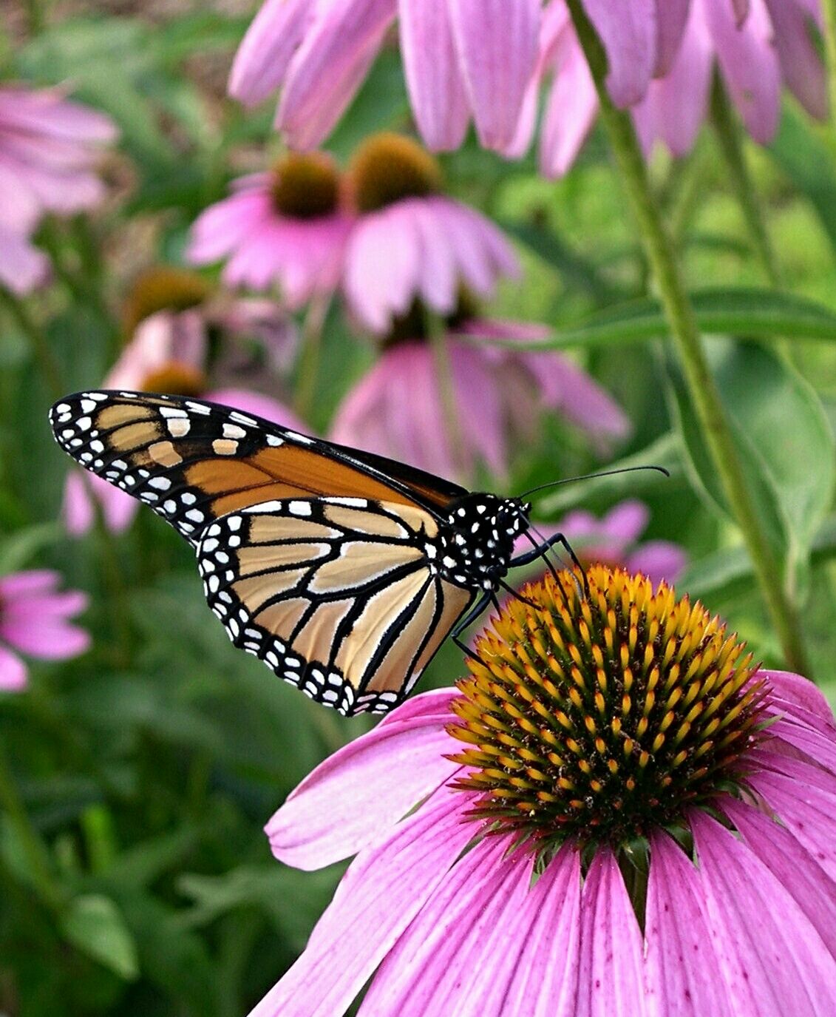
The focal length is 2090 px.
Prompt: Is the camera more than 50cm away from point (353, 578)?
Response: No.

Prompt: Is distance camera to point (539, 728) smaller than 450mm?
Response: Yes.

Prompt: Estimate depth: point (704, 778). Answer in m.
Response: ~0.231m.

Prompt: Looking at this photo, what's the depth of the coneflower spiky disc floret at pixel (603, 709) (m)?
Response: ~0.236m.

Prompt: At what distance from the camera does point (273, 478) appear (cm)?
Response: ~29.6cm.

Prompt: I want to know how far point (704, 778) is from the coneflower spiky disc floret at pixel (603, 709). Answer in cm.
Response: ~1.4cm.

